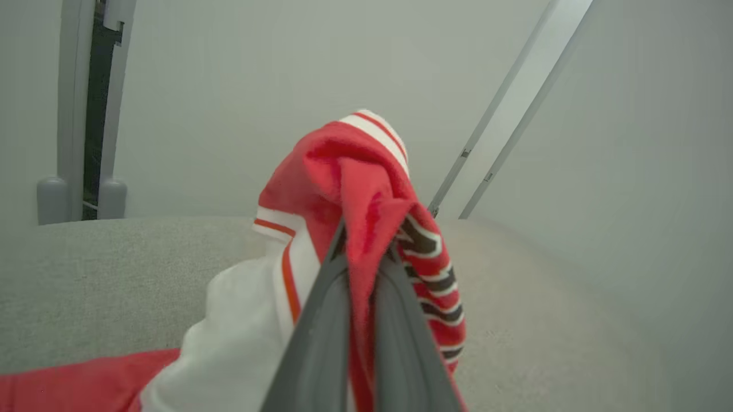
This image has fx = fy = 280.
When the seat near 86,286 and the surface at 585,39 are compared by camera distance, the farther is the surface at 585,39.
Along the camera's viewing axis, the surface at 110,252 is 24.6 cm out.
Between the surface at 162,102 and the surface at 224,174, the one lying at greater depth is the surface at 224,174.
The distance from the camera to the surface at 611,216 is 71.5 cm.
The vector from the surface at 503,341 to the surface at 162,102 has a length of 61.0 cm.
